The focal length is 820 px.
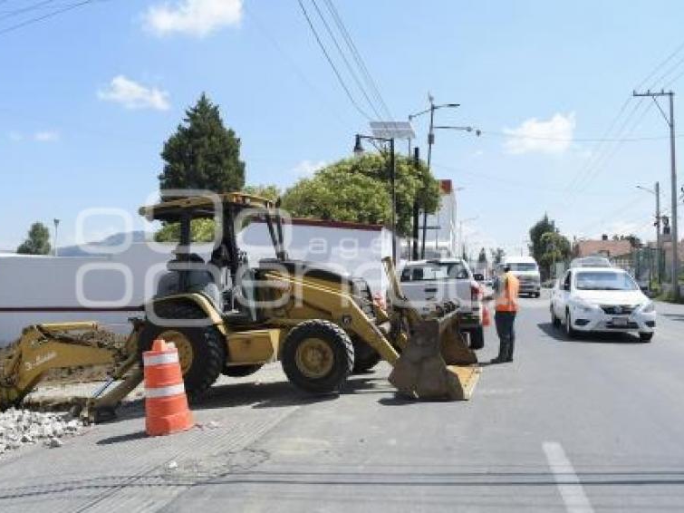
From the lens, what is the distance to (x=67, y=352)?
1115 cm

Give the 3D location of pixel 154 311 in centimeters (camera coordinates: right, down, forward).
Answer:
(-247, 72, 1081)

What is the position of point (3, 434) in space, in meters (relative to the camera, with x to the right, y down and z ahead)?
(-3.98, 2.09, 9.61)

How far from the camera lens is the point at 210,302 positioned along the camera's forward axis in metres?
10.8

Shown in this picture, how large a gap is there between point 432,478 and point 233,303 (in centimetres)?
528

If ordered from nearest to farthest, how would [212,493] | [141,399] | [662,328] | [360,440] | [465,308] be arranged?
[212,493]
[360,440]
[141,399]
[465,308]
[662,328]

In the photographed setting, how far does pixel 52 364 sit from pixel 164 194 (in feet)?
9.27

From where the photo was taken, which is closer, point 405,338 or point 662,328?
point 405,338

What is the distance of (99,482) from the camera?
670cm

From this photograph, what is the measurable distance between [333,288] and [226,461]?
4321mm

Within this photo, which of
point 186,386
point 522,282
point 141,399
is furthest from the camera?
point 522,282

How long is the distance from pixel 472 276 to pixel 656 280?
175ft

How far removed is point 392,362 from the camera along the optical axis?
10.6m

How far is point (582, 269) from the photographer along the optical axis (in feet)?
65.0

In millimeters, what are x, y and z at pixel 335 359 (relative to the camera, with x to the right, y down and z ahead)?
(-80, 1284, 10281)

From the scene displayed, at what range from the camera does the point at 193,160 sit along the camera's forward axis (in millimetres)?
61115

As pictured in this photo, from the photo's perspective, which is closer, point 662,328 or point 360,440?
point 360,440

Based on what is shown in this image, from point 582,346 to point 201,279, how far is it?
28.9 ft

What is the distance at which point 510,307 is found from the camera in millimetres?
14210

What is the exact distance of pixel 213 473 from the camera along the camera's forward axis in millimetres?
6659

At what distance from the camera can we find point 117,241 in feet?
87.0

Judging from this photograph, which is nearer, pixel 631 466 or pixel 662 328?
pixel 631 466

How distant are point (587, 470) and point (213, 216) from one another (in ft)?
20.6
